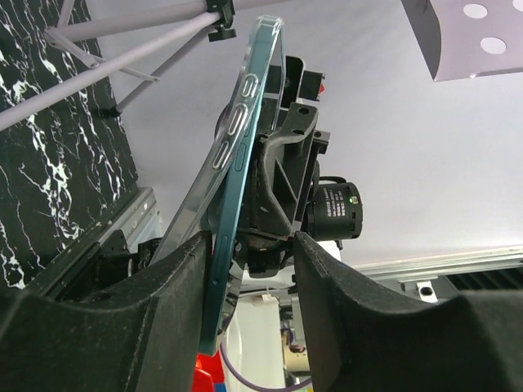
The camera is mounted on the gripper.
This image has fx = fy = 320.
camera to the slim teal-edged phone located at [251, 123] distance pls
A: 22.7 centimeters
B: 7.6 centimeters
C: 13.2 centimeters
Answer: C
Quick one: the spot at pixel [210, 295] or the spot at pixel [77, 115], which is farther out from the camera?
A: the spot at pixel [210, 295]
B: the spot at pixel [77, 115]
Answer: B
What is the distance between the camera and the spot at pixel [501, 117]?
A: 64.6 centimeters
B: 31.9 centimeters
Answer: A
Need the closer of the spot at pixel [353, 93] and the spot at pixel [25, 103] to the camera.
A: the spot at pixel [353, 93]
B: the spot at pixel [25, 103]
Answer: B
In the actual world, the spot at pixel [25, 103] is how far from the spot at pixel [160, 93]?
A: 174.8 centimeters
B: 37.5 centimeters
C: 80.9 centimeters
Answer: B
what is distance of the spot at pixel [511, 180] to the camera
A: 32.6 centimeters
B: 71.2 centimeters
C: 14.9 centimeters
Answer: B
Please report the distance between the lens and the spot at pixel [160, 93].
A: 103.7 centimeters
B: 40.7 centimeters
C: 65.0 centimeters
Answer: C
